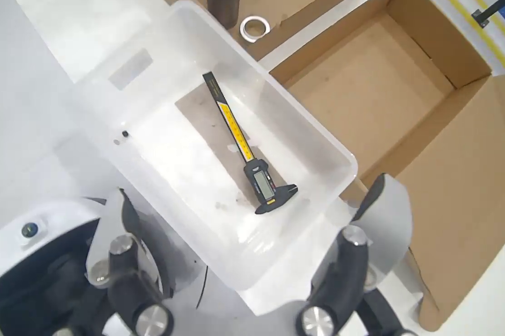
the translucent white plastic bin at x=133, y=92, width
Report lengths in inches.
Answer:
7.7 inches.
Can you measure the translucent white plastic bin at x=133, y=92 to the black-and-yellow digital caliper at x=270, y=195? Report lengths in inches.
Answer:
9.7 inches.
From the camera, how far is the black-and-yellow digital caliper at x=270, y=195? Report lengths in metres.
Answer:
0.312 metres.
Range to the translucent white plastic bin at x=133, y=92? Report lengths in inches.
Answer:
12.1 inches.
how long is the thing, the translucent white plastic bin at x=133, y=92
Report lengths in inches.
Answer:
11.6 inches.
